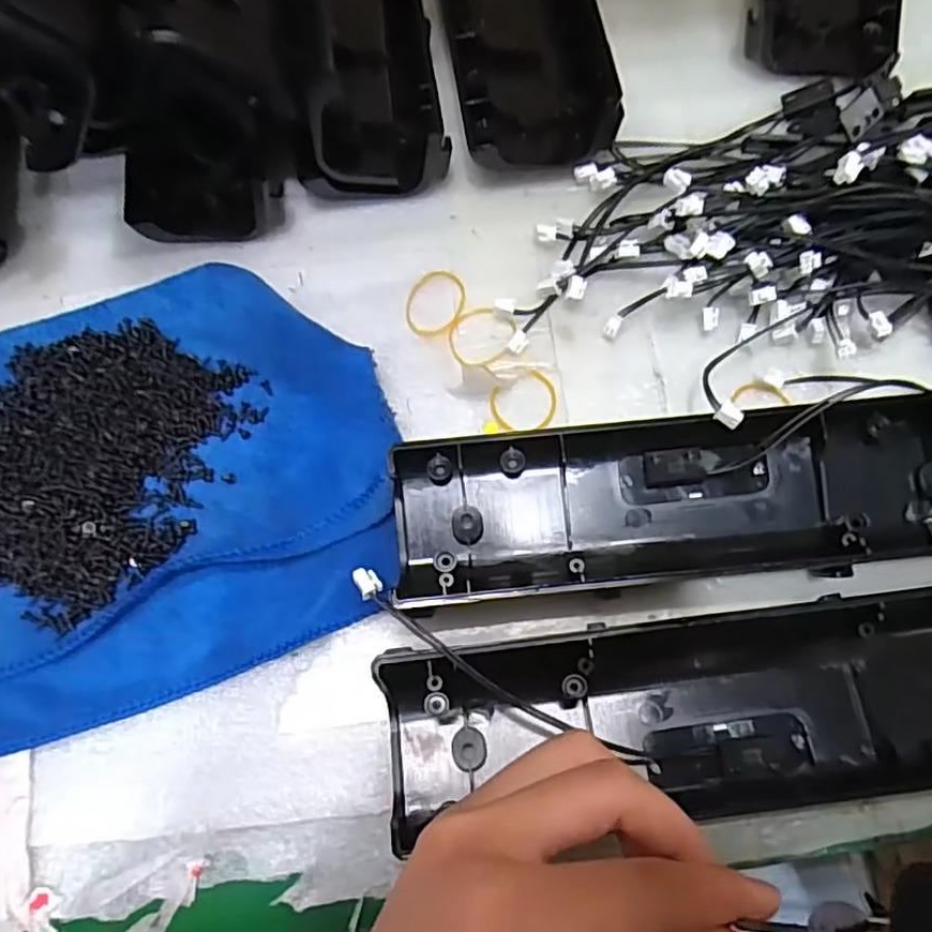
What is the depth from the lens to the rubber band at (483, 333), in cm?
30.7
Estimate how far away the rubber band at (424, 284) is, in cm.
31.0
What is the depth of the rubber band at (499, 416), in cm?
30.1
